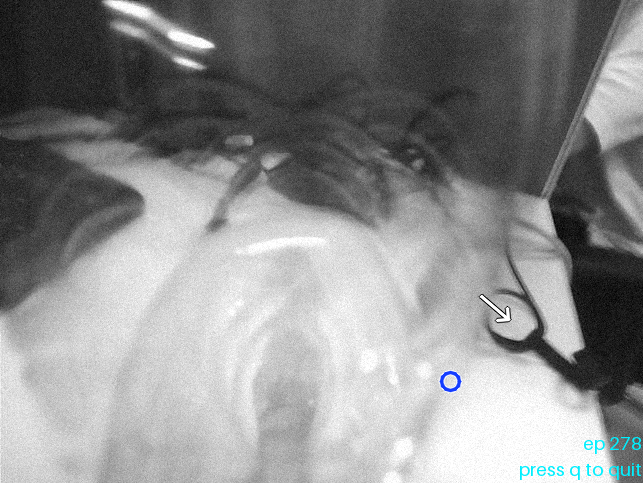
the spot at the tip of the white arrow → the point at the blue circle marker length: 6.6 centimetres
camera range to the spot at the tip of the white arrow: 27.8 centimetres
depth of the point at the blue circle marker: 23.8 centimetres
